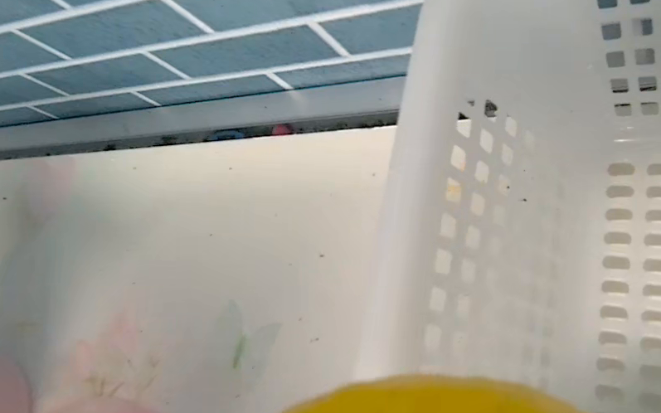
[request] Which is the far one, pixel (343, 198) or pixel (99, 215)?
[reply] pixel (99, 215)
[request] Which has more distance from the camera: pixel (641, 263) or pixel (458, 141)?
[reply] pixel (641, 263)
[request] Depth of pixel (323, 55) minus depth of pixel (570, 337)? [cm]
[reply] 10.4 cm
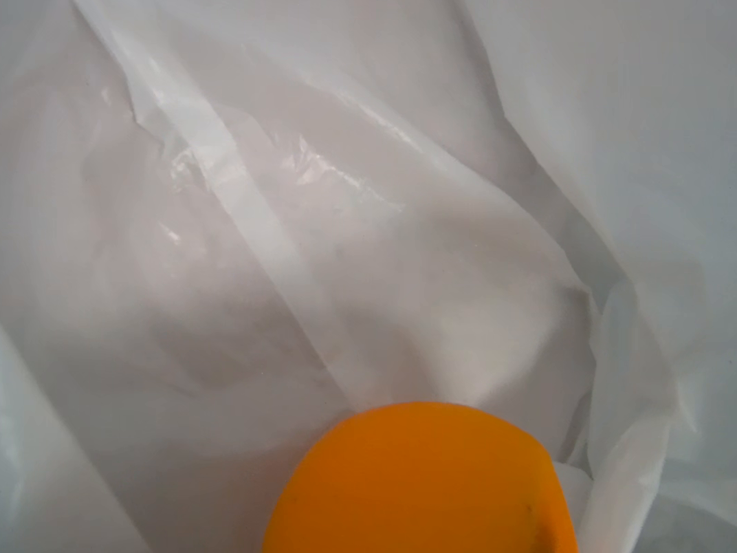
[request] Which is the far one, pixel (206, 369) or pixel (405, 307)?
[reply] pixel (405, 307)
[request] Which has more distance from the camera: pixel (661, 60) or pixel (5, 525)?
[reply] pixel (661, 60)
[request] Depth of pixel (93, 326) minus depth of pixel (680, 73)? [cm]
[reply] -11.3 cm
